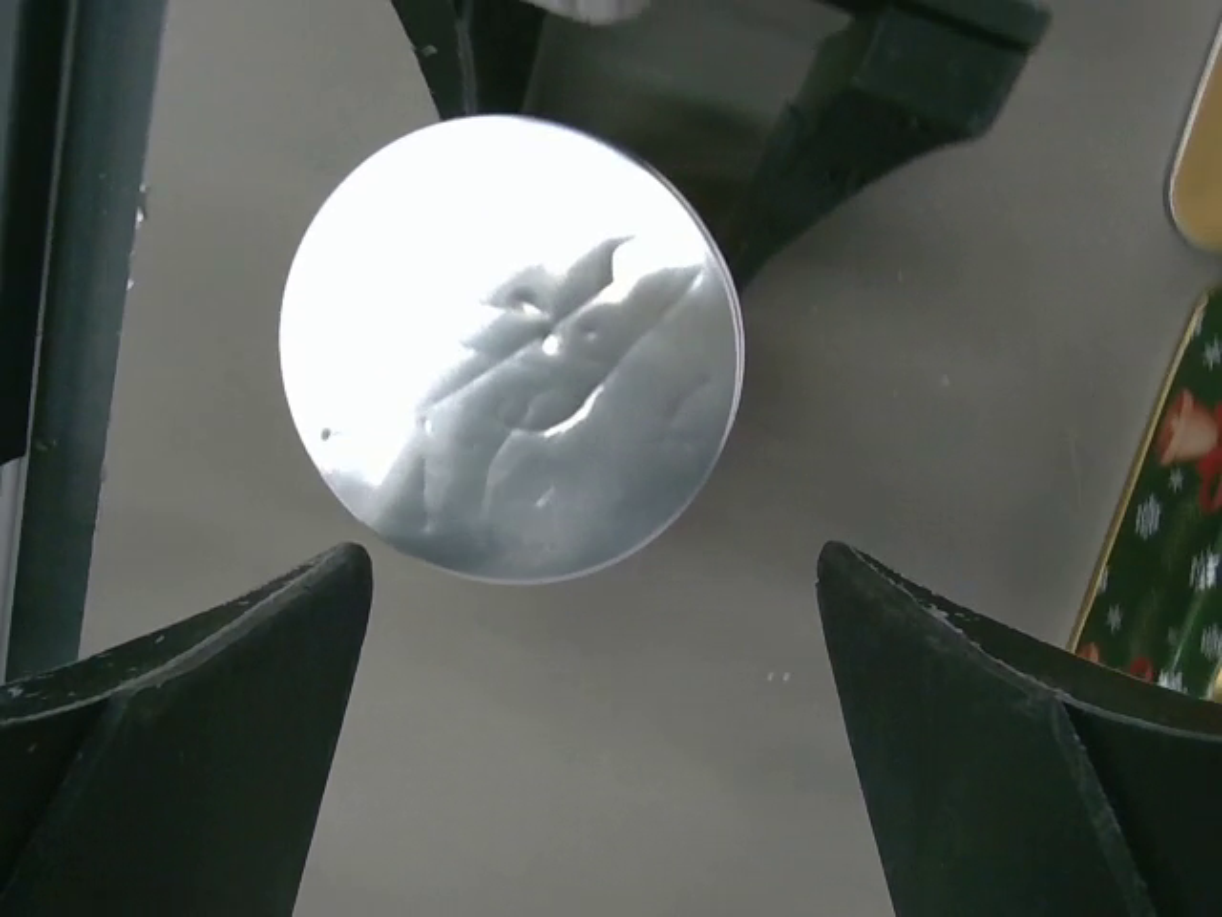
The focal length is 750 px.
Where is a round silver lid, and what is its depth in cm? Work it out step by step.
Position in the image: (510, 323)
Edges: (300, 246), (717, 454)
Size in the image = √((717 − 300)² + (454 − 246)²) = 466 px
Real size ≈ 8.2 cm
Distance from the camera = focal length × real size / size in the image = 750 × 8.2 / 466 = 13.2 cm
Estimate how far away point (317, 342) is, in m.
0.13
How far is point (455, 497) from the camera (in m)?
0.14
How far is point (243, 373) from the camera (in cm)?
23.9
